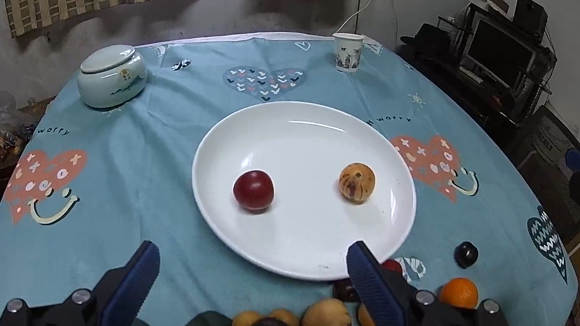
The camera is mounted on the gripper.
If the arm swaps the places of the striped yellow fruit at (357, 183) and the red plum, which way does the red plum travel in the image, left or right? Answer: right
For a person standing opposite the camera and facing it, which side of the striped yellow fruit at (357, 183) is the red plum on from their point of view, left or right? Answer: right
